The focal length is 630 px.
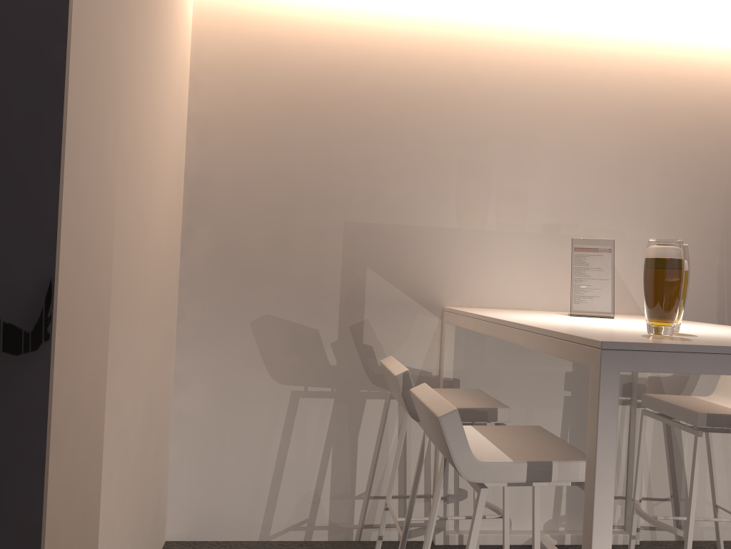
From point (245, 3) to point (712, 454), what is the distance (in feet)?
9.61

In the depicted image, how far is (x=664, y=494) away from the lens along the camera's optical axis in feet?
10.1

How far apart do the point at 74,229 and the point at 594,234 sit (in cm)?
238

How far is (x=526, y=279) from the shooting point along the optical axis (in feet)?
9.83

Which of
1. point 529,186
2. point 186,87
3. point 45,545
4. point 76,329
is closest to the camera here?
point 45,545

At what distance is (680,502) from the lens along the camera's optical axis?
309 cm

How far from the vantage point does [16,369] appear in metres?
1.31

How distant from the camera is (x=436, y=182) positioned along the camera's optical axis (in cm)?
294

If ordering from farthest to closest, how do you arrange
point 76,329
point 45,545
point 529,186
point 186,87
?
point 529,186 > point 186,87 > point 76,329 > point 45,545

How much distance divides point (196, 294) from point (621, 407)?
6.80 ft

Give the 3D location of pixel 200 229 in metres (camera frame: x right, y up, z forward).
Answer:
(-0.73, 0.20, 2.81)

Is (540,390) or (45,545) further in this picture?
(540,390)

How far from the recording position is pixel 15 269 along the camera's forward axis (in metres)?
1.30

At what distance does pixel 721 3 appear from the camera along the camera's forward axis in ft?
10.2

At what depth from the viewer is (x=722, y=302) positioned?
10.2 ft

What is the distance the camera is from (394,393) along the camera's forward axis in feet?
8.39

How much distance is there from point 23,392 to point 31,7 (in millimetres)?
793

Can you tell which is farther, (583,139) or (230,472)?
(583,139)

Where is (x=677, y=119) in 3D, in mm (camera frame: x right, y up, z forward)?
(1519, 753, 3086)

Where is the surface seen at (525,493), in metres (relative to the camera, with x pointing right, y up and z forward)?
(0.76, -1.04, 3.00)

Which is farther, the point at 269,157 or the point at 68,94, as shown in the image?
the point at 269,157

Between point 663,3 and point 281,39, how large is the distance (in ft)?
6.10

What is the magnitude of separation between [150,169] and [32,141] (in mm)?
844
